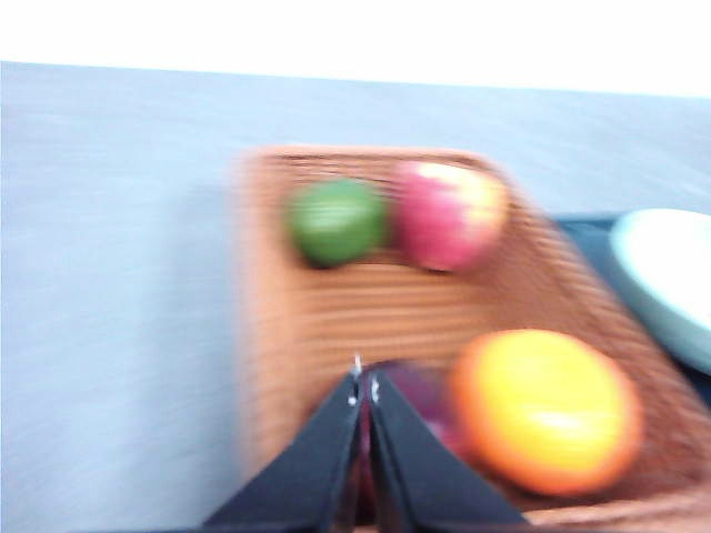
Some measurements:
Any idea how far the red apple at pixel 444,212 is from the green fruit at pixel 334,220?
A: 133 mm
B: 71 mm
B

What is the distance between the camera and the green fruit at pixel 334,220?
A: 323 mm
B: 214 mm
A

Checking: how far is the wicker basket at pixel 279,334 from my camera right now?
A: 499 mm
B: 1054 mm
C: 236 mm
C

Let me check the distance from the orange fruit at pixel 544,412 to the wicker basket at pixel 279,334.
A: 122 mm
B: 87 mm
A

